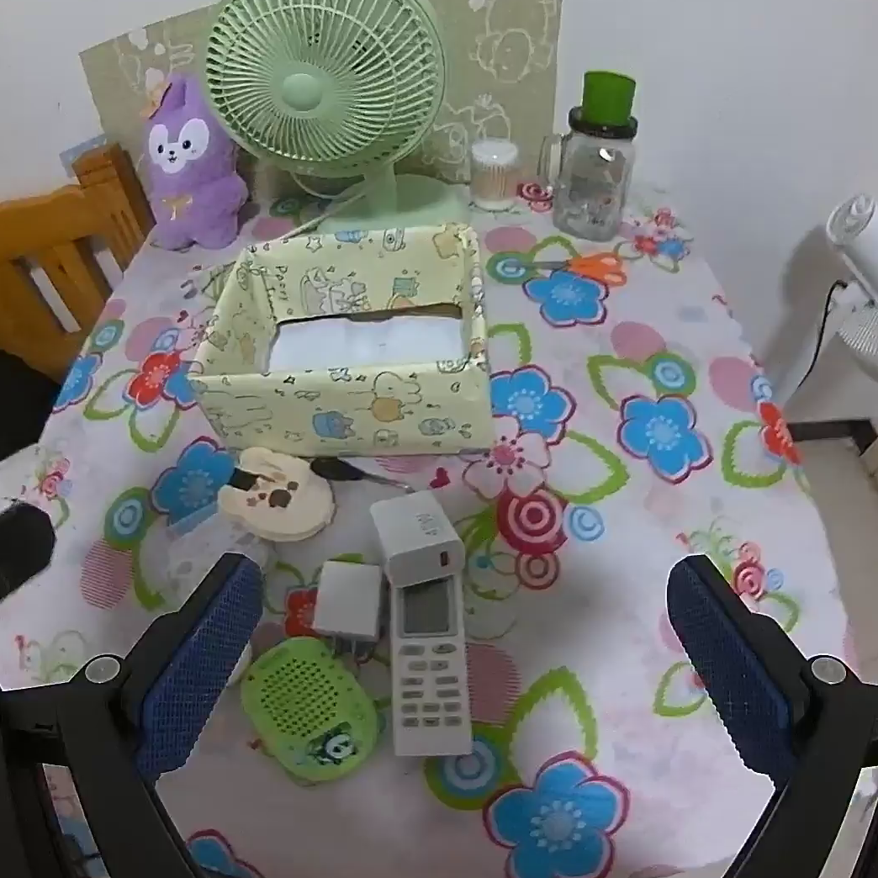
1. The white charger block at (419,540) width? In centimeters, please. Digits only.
4.5
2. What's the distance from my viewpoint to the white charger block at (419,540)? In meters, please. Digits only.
0.294
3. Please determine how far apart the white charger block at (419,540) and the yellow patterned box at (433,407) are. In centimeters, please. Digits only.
8.3
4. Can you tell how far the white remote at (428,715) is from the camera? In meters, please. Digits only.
0.256
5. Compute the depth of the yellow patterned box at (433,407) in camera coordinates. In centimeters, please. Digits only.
32.3
